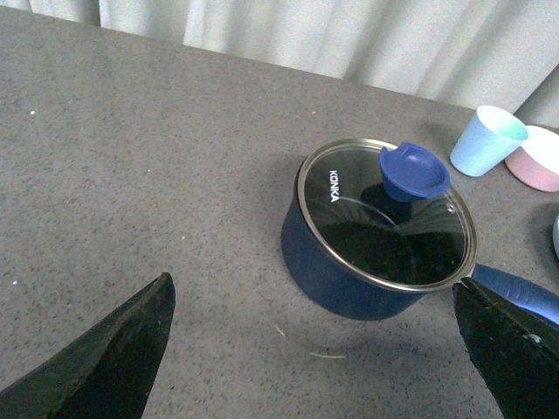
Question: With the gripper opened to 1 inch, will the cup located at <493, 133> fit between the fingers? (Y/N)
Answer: N

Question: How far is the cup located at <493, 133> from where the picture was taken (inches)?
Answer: 18.1 inches

